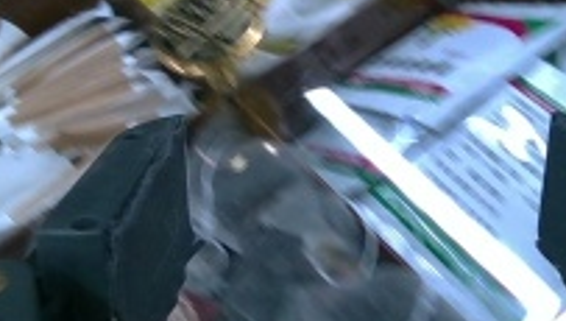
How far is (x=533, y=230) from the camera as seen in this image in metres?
0.166

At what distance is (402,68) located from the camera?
0.711 ft

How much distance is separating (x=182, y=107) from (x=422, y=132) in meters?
0.079

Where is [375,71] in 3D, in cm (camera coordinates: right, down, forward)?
(3.5, -3.4, 22.3)

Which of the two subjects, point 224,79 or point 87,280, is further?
point 224,79

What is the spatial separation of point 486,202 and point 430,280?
3.0cm

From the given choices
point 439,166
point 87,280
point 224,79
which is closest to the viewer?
point 87,280

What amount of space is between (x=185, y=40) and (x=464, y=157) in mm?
91

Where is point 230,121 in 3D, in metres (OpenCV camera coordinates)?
(-0.017, -0.013, 0.197)

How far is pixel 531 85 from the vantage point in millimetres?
188

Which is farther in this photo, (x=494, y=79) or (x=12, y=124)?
(x=12, y=124)

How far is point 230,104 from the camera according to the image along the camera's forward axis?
7.94 inches

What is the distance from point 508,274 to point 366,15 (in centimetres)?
10.8

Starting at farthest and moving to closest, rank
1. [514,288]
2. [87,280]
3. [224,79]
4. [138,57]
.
1. [138,57]
2. [224,79]
3. [514,288]
4. [87,280]

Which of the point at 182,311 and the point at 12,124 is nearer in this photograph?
the point at 182,311

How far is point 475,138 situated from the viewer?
0.595 feet

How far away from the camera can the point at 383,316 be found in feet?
0.497

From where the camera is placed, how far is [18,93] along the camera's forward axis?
23.0cm

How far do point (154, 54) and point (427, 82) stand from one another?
10.2cm

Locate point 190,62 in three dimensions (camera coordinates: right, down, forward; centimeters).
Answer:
(-2.7, -2.9, 18.1)

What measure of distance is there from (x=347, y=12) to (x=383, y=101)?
39 millimetres

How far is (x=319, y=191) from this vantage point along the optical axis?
0.174 metres

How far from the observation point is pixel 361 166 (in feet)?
0.613
